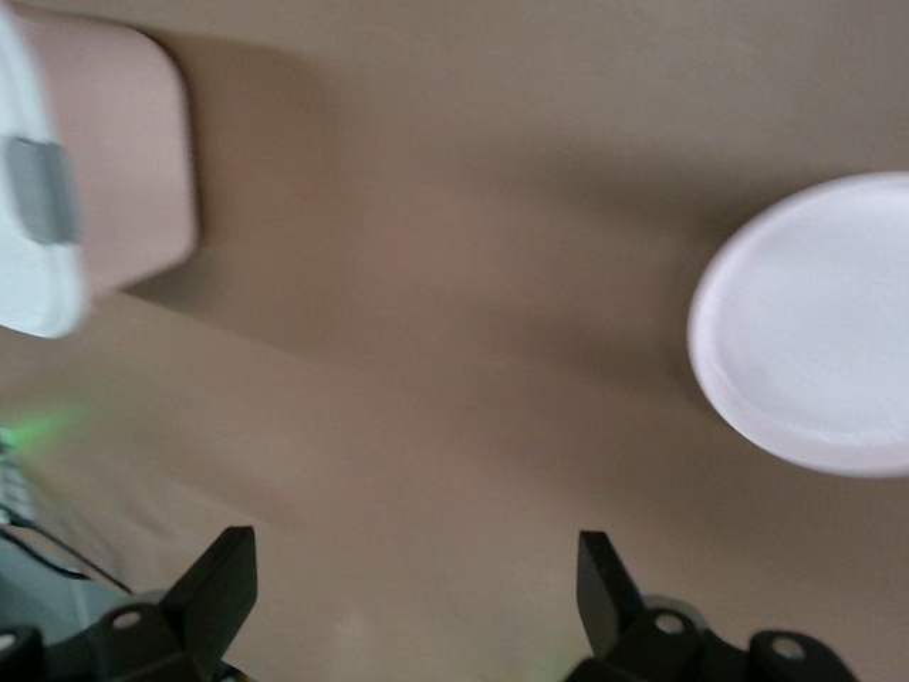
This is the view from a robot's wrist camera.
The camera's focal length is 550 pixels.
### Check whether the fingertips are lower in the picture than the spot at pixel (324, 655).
no

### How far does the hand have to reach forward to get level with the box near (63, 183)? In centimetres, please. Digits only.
21.8

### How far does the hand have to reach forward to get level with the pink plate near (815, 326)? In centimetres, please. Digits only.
18.0

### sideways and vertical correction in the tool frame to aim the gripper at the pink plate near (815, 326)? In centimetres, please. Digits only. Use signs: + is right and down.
23.5, -5.0

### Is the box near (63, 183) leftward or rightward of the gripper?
left

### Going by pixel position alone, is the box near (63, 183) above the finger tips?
yes

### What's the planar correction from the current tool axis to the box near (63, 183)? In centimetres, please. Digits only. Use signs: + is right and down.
-25.0, -14.2

